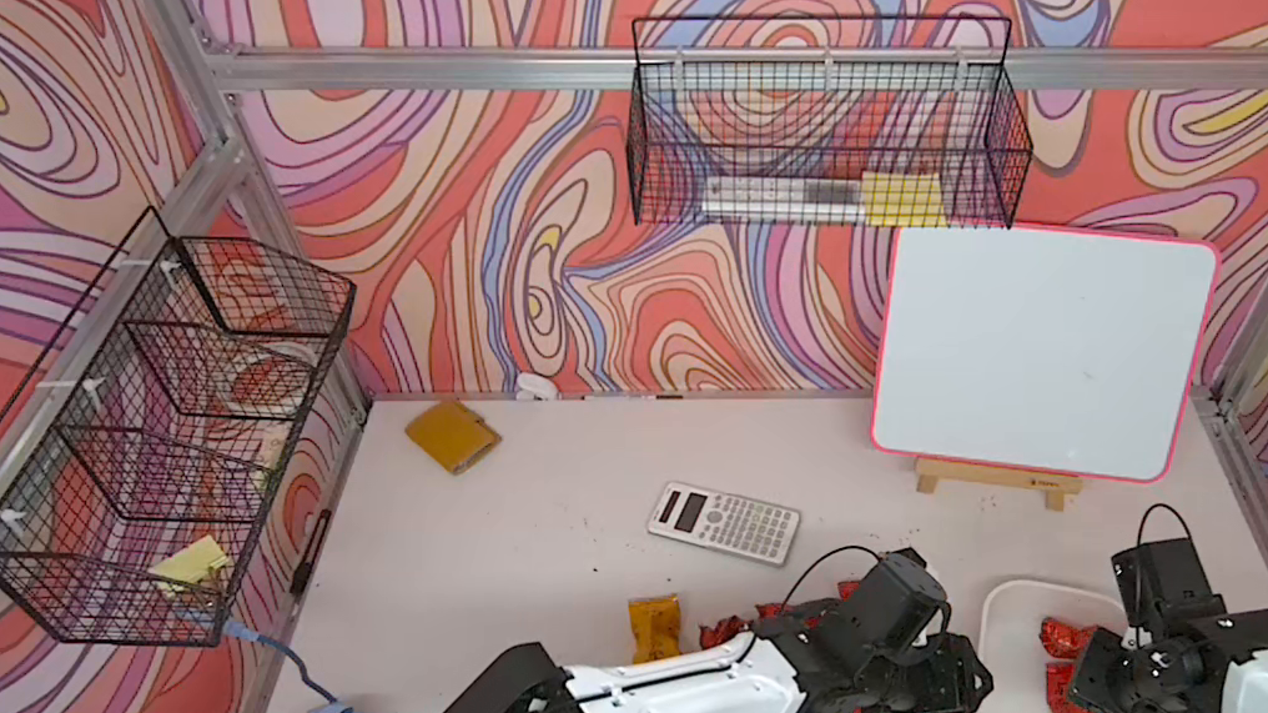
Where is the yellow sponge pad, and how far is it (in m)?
(449, 430), 1.181 m
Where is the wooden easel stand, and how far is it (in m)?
(1055, 486), 1.066 m
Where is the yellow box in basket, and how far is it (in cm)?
(892, 199), 83.6 cm
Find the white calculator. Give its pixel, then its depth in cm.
(750, 527), 107.3 cm
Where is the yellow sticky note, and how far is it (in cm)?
(201, 556), 73.4 cm
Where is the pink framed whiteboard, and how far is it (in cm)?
(1017, 346), 103.2 cm
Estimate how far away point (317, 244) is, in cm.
107.3
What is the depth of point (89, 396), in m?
0.719
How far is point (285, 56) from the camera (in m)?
0.907
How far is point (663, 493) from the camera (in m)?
1.111
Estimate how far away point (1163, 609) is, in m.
0.686
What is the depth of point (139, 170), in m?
0.835
